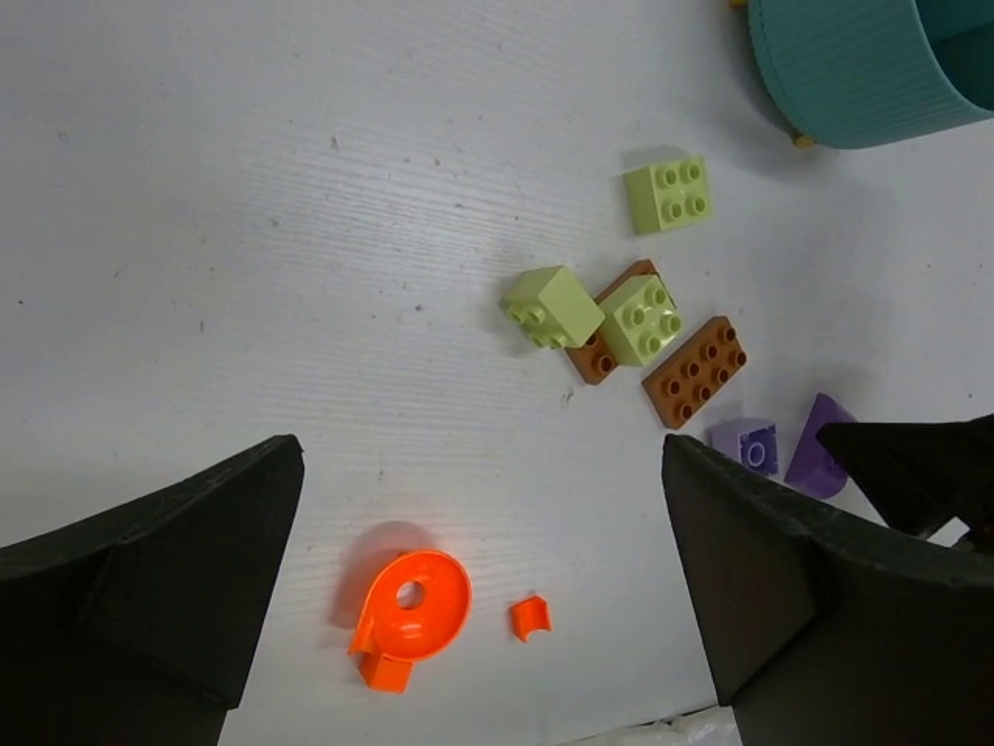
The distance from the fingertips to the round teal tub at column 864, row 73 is 27.3 cm.
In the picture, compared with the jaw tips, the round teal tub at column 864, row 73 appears higher.
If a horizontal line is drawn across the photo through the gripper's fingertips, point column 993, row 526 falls below it.
